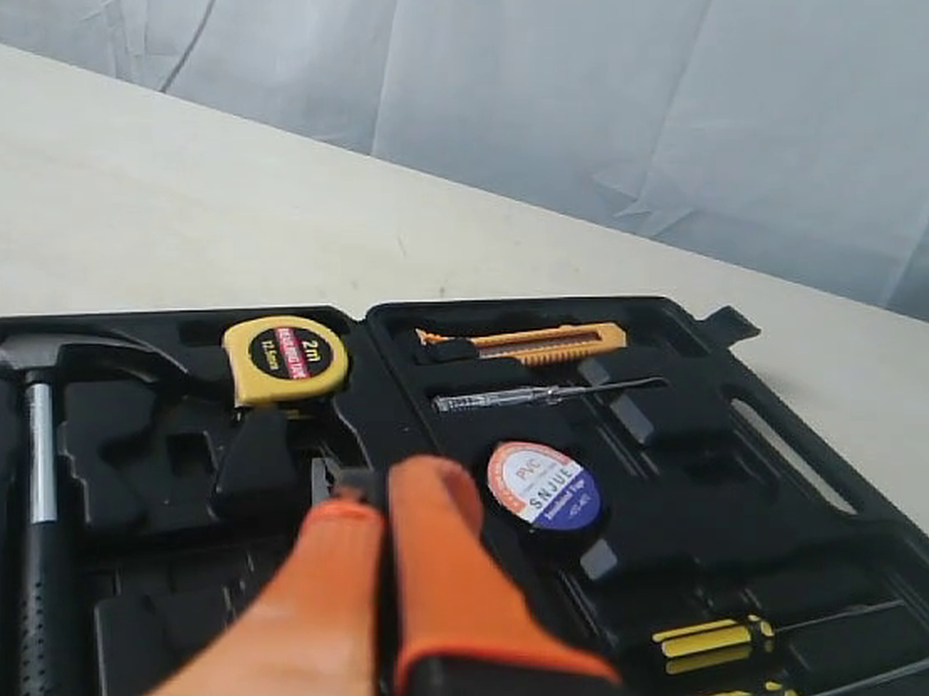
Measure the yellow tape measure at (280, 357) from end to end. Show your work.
Actual size: about 5.4 cm
Endpoints: (229, 365), (344, 349)
Size in the image = sqrt((344 - 229)^2 + (365 - 349)^2) = 116 px
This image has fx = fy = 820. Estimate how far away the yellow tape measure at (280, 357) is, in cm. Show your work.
Distance = focal length * actual size / size in the image = 820 * 5.4 / 116 = 38.2 cm
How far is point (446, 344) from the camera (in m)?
0.425
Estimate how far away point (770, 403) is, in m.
0.444
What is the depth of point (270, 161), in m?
0.642
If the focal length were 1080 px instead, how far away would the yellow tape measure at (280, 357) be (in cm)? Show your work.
Distance = focal length * actual size / size in the image = 1080 * 5.4 / 116 = 50.3 cm
